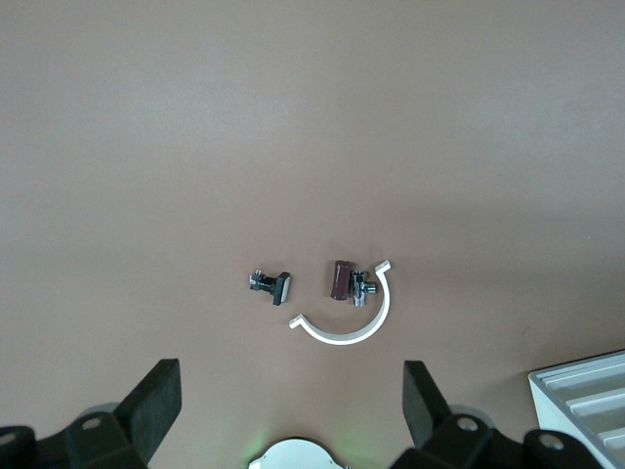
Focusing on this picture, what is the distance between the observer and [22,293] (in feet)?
2.214

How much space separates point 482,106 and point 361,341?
42.8cm

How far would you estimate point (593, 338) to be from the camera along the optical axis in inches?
25.34

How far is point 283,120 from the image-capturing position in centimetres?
59.0

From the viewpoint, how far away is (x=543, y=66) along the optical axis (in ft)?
1.823

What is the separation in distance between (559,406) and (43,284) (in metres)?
0.877

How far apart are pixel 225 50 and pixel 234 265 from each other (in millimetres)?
340

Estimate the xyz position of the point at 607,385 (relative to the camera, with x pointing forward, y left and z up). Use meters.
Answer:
(0.618, -0.481, -0.241)

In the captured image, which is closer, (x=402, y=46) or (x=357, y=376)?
(x=402, y=46)

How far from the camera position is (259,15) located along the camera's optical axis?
55.9 centimetres

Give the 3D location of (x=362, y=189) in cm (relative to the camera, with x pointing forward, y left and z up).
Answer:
(60.7, -7.5, 7.9)

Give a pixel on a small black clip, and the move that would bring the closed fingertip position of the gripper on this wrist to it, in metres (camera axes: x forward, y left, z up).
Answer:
(271, 283), offset (0.467, 0.062, -0.013)

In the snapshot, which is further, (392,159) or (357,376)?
(357,376)

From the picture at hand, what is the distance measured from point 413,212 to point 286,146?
0.229 metres

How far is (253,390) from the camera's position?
27.37 inches

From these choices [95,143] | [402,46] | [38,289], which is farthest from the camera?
[38,289]

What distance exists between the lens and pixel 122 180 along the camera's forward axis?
0.623 meters

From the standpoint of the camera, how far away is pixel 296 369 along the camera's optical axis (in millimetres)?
682

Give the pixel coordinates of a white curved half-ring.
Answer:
[344,339]
